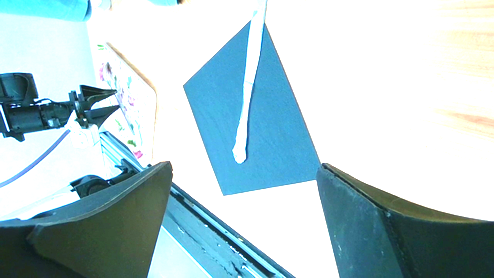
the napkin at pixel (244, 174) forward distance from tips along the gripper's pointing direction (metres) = 0.110
